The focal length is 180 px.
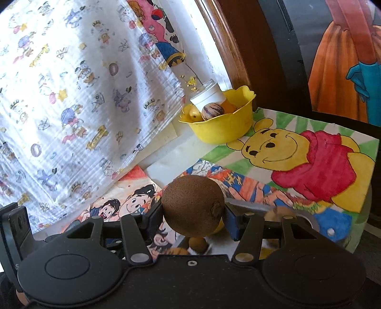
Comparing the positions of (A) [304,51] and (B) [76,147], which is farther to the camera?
(A) [304,51]

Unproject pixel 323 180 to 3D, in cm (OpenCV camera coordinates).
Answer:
(23.2, 2.9, 25.1)

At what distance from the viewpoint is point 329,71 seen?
0.397 meters

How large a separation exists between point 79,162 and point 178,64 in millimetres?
394

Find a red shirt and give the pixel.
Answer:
[330,167]

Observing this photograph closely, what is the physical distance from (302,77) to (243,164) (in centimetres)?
45.3

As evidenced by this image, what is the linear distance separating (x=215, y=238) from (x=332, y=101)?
607 mm

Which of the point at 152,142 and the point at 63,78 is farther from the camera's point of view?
the point at 152,142

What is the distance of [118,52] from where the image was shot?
0.377 meters

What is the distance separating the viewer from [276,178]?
302 millimetres

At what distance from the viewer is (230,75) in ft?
1.665

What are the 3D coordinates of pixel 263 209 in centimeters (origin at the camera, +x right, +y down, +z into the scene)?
(10.8, 7.0, 25.0)

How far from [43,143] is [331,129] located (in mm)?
688

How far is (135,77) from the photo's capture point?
0.422 m

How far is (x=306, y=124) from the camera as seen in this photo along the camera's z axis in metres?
0.371

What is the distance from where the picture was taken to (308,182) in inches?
10.31

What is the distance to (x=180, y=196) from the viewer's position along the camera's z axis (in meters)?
0.123

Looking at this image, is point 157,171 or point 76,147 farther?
point 157,171
